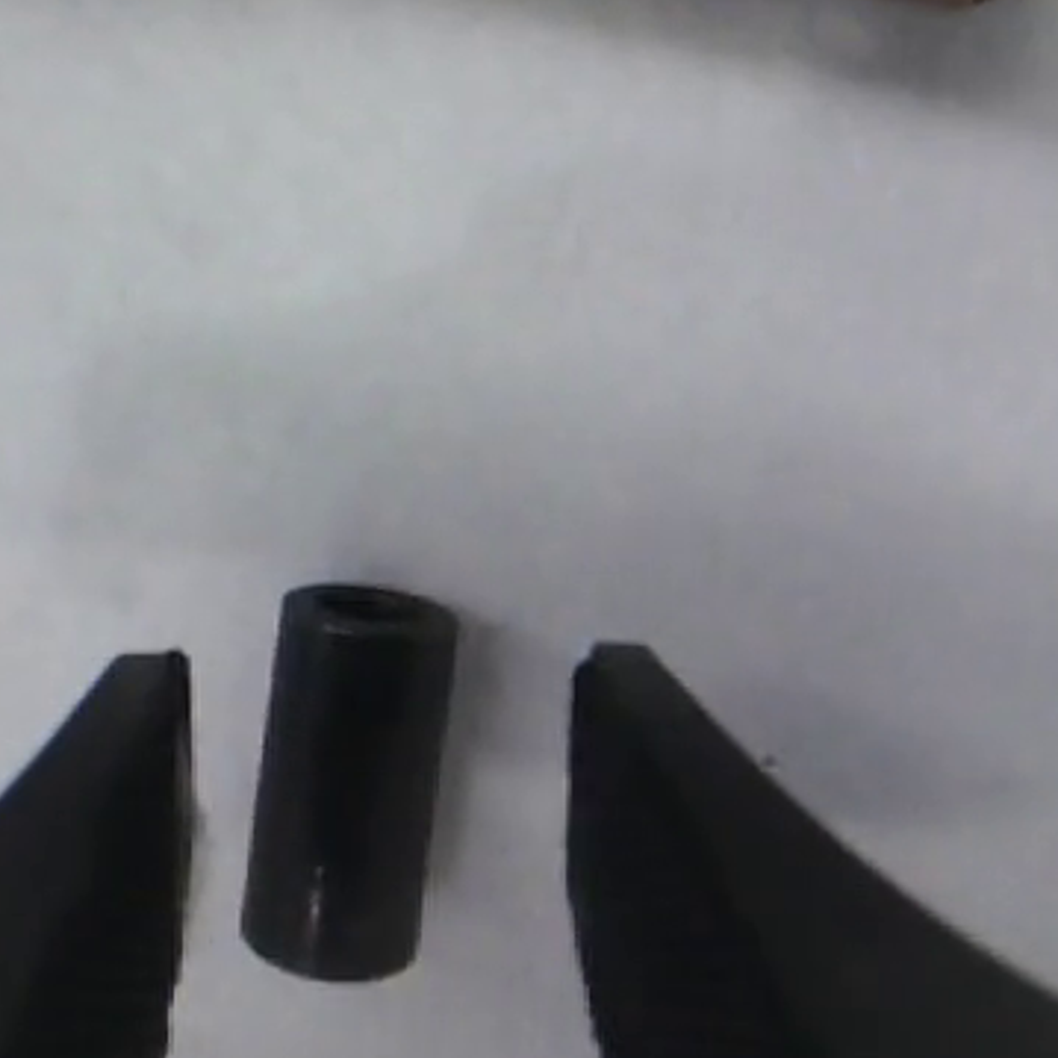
To grasp the single black sleeve located at [349, 785], the gripper must open about 18 mm.
From the viewpoint of this photo, the single black sleeve located at [349, 785] is 141 mm away.
Measured end to end, the single black sleeve located at [349, 785] is approximately 38 mm.
